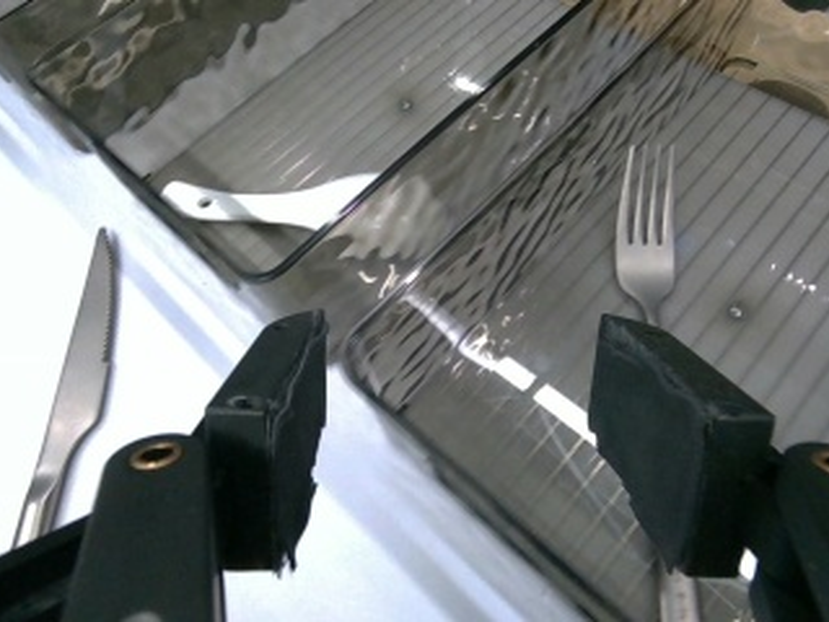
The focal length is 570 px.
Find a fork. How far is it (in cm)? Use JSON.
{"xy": [646, 229], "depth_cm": 23.9}
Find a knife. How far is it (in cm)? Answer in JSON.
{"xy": [81, 387], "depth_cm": 24.0}
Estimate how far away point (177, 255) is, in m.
0.266
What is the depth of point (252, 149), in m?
0.289
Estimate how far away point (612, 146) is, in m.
0.228
